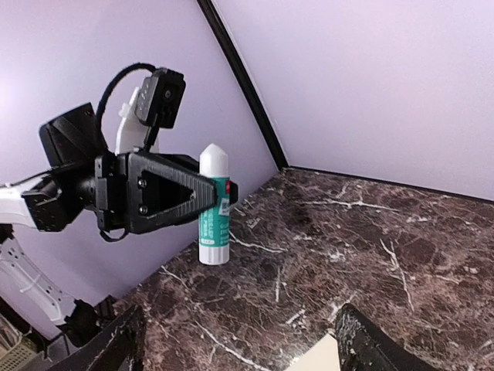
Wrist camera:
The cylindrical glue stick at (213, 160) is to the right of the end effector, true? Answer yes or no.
no
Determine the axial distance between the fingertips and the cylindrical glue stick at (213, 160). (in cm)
Around 11.4 centimeters to go.
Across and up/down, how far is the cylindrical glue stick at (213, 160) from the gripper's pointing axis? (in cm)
It's 1.9 centimeters to the left and 2.3 centimeters up.
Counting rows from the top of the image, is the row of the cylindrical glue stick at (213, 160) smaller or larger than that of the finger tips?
The row number is smaller for the cylindrical glue stick at (213, 160).
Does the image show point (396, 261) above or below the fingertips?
In the image, point (396, 261) is above the fingertips.
